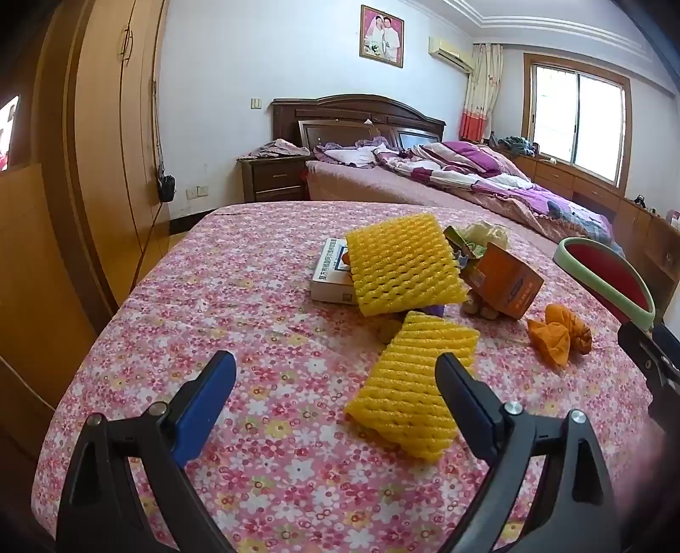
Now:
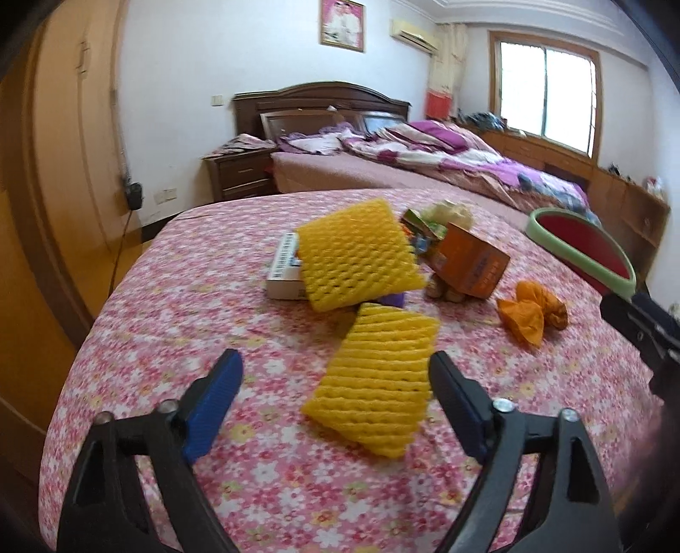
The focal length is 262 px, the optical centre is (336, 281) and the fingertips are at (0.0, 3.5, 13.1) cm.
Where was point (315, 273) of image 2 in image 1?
[365, 277]
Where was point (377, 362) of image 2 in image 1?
[421, 367]
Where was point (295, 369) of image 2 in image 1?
[336, 370]
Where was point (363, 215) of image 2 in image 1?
[411, 227]
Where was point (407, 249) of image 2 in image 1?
[453, 263]
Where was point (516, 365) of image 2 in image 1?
[542, 383]
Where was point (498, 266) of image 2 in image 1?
[532, 287]
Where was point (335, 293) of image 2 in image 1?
[383, 298]
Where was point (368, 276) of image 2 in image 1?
[416, 286]
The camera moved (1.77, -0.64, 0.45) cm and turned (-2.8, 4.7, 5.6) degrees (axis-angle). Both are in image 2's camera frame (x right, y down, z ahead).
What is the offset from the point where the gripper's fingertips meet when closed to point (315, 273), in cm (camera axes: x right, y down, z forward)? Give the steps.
Match in image 1: (365, 277)
Lens distortion: small
Without the rotation = (365, 277) rotated by (2.8, -4.7, -5.6) degrees = (342, 262)
Disparity in x = 342 − 315 = 27 px
Pixels from centre = 342 − 336 = 6 px
Depth = (focal length × move right − pixels from centre × move ahead) ÷ disparity = (262 × 1.77 − 6 × 0.45) ÷ 27 = (463.74 − 2.7) ÷ 27 = 461.04 ÷ 27 = 17.1 cm
Right of the camera = (x − centre x) × depth ÷ focal length = (315 − 336) × 17.1 ÷ 262 = -1.4 cm
Down from the camera = (y − centre y) × depth ÷ focal length = (273 − 281) × 17.1 ÷ 262 = -0.5 cm
Offset = (right, down, depth) − fingertips = (-1.4, -0.5, 17.1) − (0.0, 3.5, 13.1) = (-1.4, -4.0, 4.0) cm
If I closed now, would that point be between the fingertips? no
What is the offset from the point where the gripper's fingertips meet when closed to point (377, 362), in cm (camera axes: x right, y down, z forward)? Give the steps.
Match in image 1: (421, 367)
Lens distortion: too large to triangulate
Depth by eye ≈ 12.9 cm
Right of the camera ≈ 2.1 cm
Down from the camera ≈ 4.2 cm
Offset = (right, down, depth) − fingertips = (2.1, 4.2, 12.9) − (0.0, 3.5, 13.1) = (2.1, 0.7, -0.2) cm
If I closed now, would that point be between the fingertips? maybe
